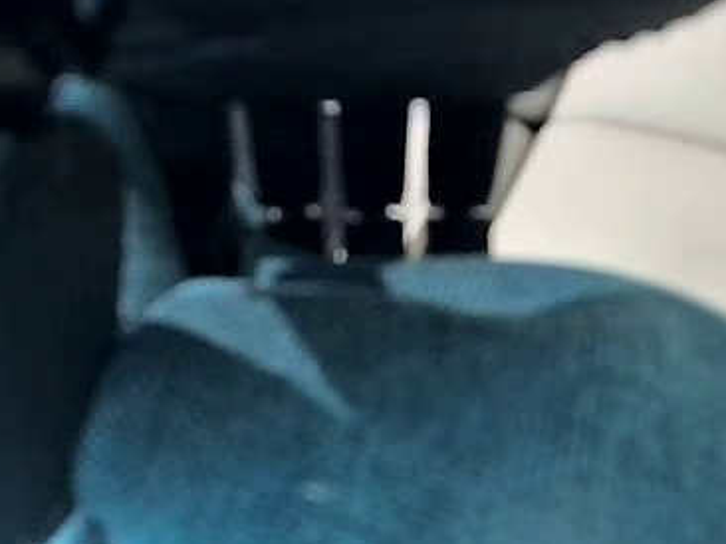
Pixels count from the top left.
How far does the camera sit from the point at (582,485)?
0.072 m
the depth at the point at (153,471)?
0.072 m
how far away is the point at (215,255) from the point at (582,485)
0.072 m
For this image, determine the depth of the point at (177,409).
0.073 m
depth check: the point at (260,507) vs the point at (215,255), which is farther
the point at (215,255)
distance camera the point at (514,62)
0.068 m
